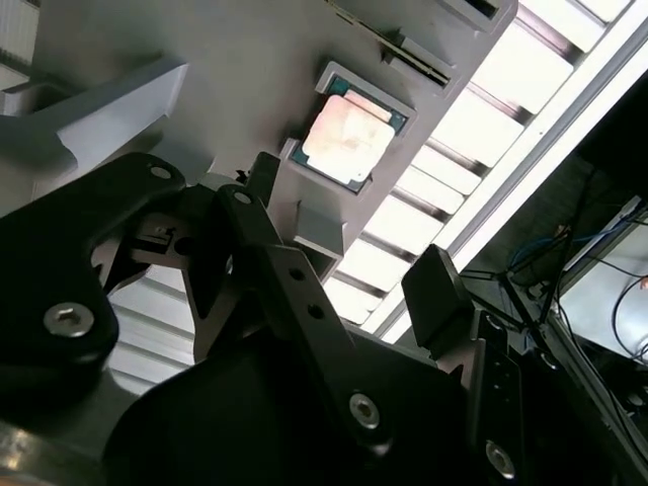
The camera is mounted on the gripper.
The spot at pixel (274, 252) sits 9.0cm from the camera.
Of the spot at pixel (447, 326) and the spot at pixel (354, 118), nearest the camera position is the spot at pixel (447, 326).
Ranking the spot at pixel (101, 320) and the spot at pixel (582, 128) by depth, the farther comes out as the spot at pixel (582, 128).
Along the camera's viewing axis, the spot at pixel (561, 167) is 113.8cm out.
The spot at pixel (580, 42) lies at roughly 22.0cm from the camera.
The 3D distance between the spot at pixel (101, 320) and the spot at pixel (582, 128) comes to 28.0cm.
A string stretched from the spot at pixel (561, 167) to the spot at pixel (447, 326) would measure 122.5cm.
